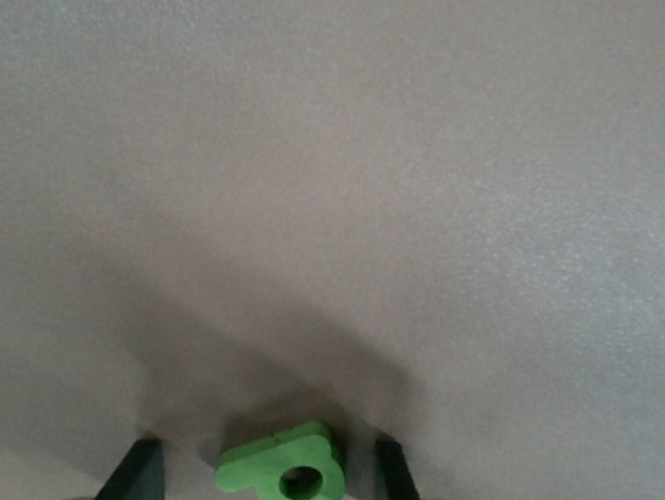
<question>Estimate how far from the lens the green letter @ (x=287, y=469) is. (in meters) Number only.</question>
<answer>0.142</answer>
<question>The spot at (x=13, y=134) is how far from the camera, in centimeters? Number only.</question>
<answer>12.9</answer>
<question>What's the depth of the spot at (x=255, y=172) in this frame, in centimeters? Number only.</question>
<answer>13.3</answer>
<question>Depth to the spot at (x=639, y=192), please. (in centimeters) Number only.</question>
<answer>13.8</answer>
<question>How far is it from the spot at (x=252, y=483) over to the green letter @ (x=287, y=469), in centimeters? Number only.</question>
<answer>1.0</answer>
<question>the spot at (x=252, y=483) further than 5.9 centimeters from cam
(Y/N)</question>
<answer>Y</answer>
